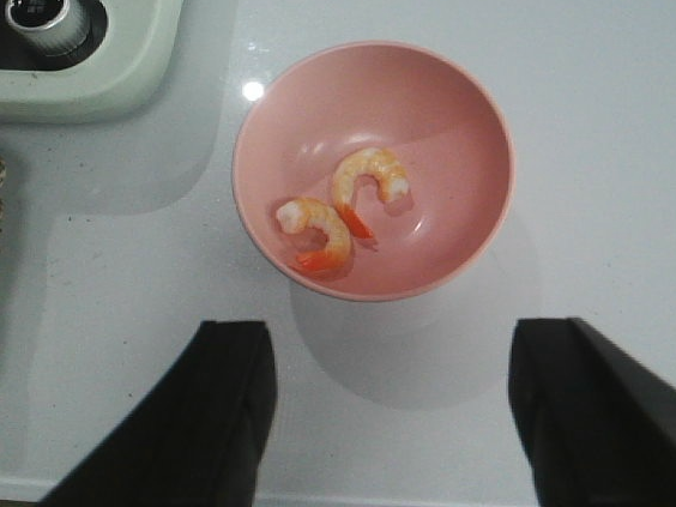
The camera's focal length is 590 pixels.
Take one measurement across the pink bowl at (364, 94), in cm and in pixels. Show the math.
Actual size ≈ 13.4 cm
Opposite edges: (233, 171), (513, 171)
Apparent size = 513 - 233 = 280 px
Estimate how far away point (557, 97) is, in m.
0.363
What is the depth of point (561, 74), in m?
0.369
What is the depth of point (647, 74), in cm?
36.8
